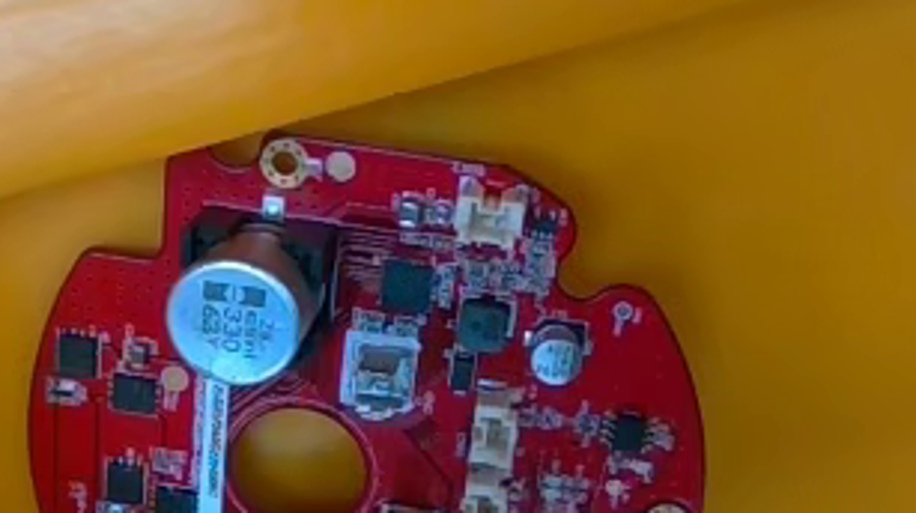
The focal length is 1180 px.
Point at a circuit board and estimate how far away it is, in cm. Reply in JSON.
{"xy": [535, 484], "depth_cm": 15.6}
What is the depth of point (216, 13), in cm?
8.2
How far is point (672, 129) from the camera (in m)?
0.156
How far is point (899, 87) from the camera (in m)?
0.158
